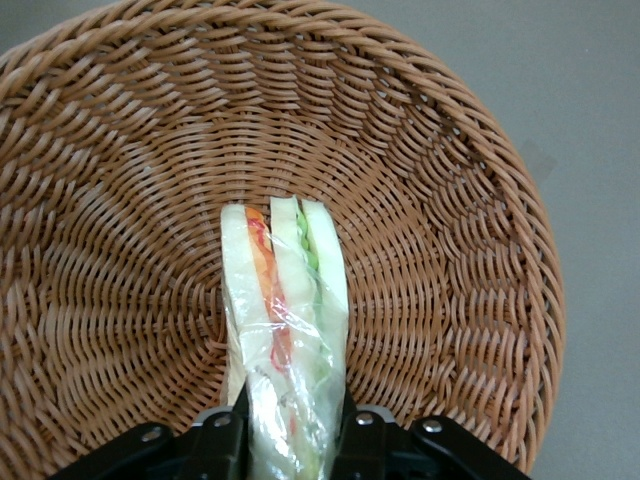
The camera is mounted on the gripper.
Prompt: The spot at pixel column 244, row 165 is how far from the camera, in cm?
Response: The estimated depth of the spot at pixel column 244, row 165 from the camera is 21 cm.

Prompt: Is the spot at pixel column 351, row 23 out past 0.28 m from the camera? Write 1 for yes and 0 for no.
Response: 0

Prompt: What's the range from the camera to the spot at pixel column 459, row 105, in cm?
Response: The distance between the lens and the spot at pixel column 459, row 105 is 17 cm.

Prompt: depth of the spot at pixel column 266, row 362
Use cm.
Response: In this image, the depth of the spot at pixel column 266, row 362 is roughly 13 cm.

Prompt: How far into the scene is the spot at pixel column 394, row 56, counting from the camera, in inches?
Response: The spot at pixel column 394, row 56 lies at roughly 7 in from the camera.

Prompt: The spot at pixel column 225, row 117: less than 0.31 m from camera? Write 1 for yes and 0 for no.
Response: 1

